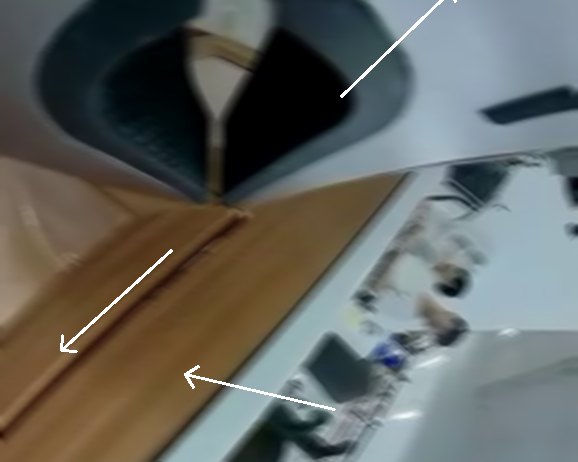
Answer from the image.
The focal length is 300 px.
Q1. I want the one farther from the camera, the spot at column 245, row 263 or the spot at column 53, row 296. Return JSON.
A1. {"answer": "spot at column 245, row 263"}

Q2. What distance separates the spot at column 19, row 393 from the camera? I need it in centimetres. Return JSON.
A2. {"answer_cm": 10.0}

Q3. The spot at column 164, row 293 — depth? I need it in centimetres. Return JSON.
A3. {"answer_cm": 17.2}

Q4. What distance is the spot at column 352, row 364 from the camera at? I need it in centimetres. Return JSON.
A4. {"answer_cm": 92.7}

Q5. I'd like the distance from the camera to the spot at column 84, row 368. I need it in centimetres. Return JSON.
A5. {"answer_cm": 12.6}

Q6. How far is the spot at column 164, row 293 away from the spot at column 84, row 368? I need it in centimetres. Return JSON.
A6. {"answer_cm": 6.8}

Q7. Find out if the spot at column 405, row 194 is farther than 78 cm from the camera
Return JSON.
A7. {"answer": false}

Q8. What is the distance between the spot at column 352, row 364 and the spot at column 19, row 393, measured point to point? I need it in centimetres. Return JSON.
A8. {"answer_cm": 96.8}

